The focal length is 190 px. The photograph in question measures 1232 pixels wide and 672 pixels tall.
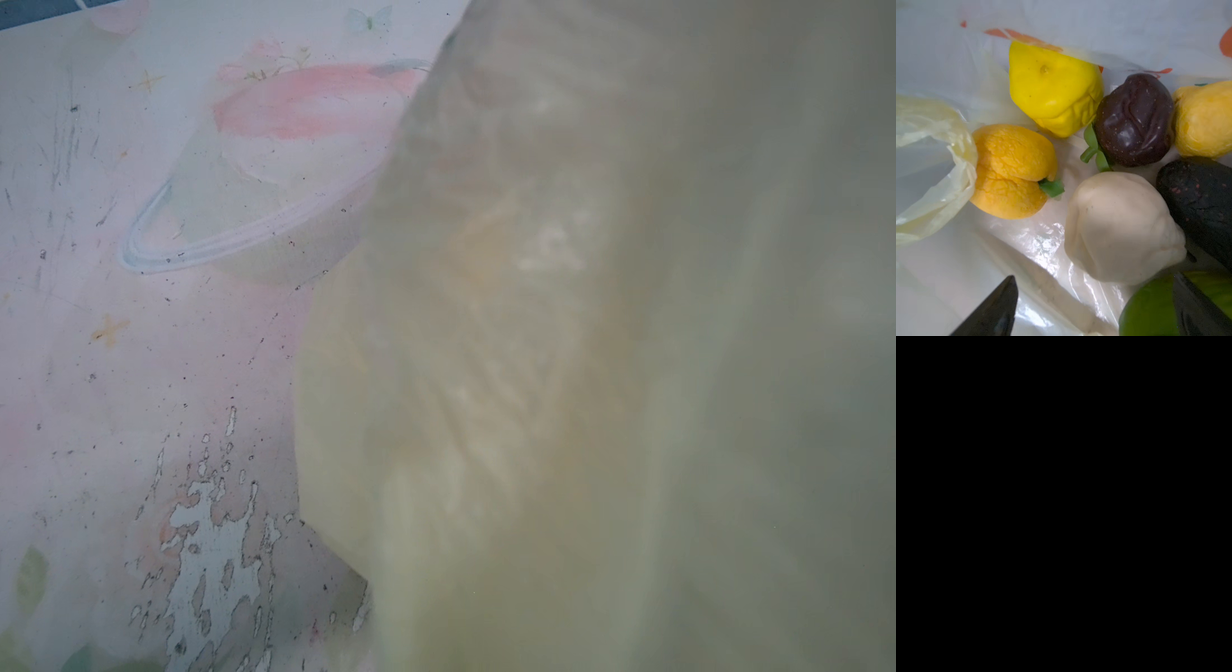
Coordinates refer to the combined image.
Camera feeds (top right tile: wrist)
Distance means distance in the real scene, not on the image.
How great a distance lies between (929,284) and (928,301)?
0.01 metres

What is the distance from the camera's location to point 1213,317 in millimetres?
57

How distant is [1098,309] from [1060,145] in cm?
13.2

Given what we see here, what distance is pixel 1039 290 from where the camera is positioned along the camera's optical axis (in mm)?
159

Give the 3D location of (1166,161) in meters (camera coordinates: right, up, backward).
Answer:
(0.085, 0.005, -0.146)

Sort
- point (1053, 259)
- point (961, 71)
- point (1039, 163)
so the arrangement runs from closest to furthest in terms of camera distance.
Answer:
point (1039, 163) < point (1053, 259) < point (961, 71)

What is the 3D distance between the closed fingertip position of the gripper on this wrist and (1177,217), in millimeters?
70

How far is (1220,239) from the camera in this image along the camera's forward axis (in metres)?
0.10

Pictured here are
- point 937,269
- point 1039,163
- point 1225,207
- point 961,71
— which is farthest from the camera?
point 961,71

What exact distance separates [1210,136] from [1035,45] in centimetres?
12.3

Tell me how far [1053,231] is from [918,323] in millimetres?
140

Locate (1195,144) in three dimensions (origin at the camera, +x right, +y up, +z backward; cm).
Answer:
(8.8, 1.5, -11.6)

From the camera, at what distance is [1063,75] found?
12.0cm

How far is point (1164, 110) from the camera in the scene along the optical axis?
0.373 feet

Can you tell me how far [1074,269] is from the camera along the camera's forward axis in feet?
0.51

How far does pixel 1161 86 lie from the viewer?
0.391ft

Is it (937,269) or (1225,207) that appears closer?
(1225,207)

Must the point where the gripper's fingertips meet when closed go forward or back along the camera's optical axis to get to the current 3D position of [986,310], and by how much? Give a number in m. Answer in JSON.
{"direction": "back", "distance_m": 0.018}

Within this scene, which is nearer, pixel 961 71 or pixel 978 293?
pixel 978 293

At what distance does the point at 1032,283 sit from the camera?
161 mm

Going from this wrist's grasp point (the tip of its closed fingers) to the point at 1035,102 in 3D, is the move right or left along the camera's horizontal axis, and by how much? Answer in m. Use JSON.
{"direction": "left", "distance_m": 0.030}

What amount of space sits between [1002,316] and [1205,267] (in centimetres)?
14.5

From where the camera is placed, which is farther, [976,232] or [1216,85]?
[976,232]

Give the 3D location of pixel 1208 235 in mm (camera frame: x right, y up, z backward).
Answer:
(88, -38, -102)

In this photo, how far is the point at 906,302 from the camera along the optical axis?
18.6 cm

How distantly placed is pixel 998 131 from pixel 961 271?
0.12 meters

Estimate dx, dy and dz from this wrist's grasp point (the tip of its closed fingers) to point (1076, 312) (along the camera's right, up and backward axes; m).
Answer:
(-0.002, -0.056, -0.058)
